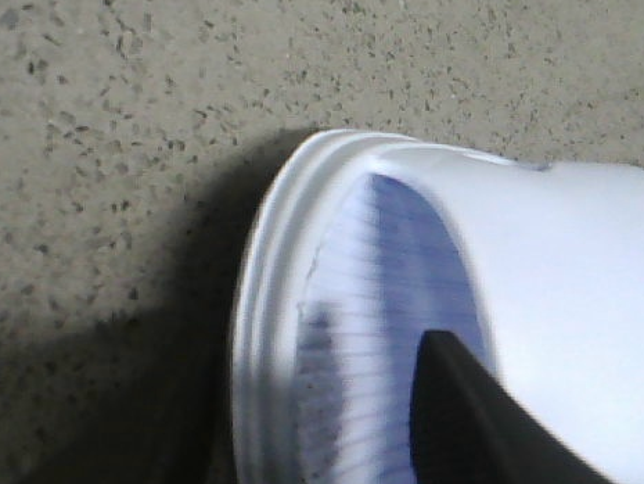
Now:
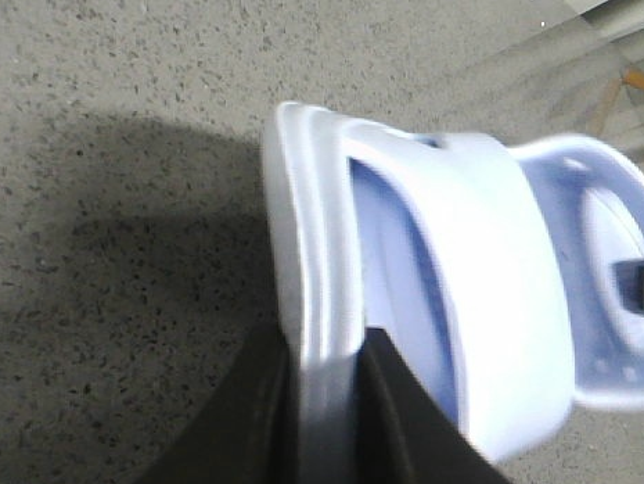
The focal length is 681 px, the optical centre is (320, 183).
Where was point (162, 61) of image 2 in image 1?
[418, 63]
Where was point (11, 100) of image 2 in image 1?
[286, 97]
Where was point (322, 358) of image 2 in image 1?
moved
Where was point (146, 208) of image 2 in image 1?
hidden
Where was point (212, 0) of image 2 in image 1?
out of view
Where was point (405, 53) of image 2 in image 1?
[638, 68]
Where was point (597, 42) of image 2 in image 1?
out of view
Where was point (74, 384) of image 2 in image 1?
hidden
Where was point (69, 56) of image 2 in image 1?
[338, 52]
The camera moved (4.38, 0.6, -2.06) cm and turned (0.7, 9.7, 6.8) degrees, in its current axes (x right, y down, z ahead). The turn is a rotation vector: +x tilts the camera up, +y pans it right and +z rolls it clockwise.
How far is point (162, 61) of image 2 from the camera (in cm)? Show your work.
Same point in image 1: (418, 63)
Lens distortion: small
Corrected for the turn = (418, 63) rotated by (-0.7, -9.7, -6.8) degrees = (288, 69)
Disparity in x = 288 - 162 = 126 px
Pixels from centre = 288 - 320 = -32 px
Depth = (focal length × move right - pixels from centre × move ahead) / disparity = (681 × 4.38 - (-32) × (-2.06)) / 126 = (2982.78 - 65.92) / 126 = 2916.86 / 126 = 23.1 cm
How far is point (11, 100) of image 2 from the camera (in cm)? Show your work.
Same point in image 1: (286, 97)
Lens distortion: small
Corrected for the turn = (286, 97) rotated by (-0.7, -9.7, -6.8) degrees = (159, 115)
Disparity in x = 159 - 11 = 148 px
Pixels from centre = 159 - 320 = -161 px
Depth = (focal length × move right - pixels from centre × move ahead) / disparity = (681 × 4.38 - (-161) × (-2.06)) / 148 = (2982.78 - 331.66) / 148 = 2651.12 / 148 = 17.9 cm
